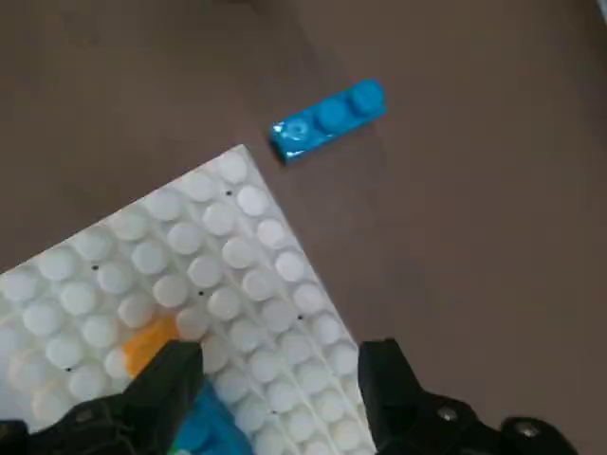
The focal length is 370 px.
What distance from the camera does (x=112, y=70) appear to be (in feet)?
1.021

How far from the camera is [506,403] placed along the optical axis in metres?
0.383

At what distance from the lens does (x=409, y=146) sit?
0.351m

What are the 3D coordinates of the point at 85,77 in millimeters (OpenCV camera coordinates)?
(-187, -131, 309)

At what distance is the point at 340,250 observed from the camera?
34.8 cm

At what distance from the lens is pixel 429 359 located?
0.368 meters

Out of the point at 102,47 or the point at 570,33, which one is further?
the point at 570,33

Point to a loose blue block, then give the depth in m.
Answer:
(329, 118), 0.285 m

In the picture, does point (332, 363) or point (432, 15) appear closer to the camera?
point (332, 363)

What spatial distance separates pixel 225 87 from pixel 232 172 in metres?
0.088

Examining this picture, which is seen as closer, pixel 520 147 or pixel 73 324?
pixel 73 324

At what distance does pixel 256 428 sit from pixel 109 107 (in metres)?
0.304

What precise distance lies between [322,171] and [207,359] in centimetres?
19.3

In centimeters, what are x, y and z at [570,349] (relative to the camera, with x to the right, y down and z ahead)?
(28.2, 12.6, 38.9)

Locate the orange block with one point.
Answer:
(153, 344)

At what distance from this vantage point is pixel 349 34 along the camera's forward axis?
1.103 ft

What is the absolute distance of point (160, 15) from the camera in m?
0.314

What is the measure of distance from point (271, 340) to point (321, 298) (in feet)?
0.187

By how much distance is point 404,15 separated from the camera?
1.119 feet
